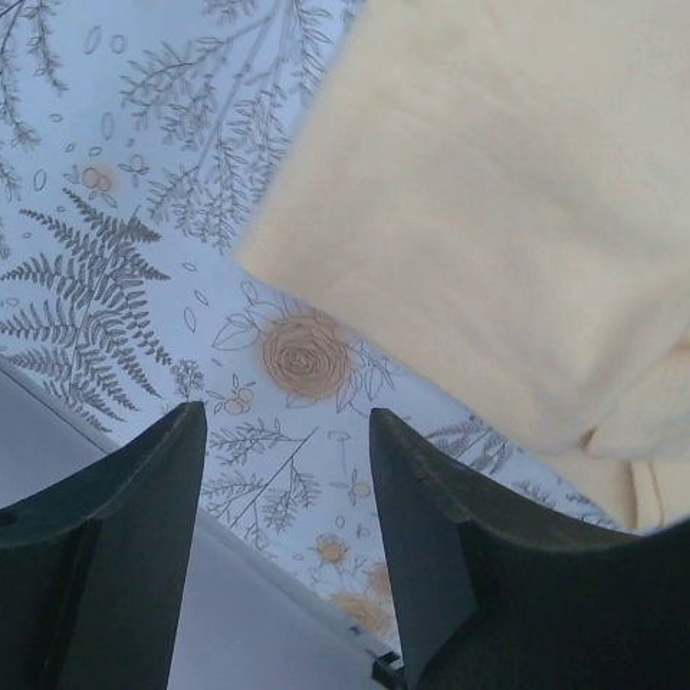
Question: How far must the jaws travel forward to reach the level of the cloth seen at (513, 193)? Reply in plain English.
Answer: About 93 millimeters along the axis.

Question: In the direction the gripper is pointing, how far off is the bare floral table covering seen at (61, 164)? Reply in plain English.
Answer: It's 140 millimeters.

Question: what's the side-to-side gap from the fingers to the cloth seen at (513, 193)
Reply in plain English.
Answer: Looks like 82 millimeters right.

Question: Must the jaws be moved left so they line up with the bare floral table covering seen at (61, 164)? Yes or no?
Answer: Yes

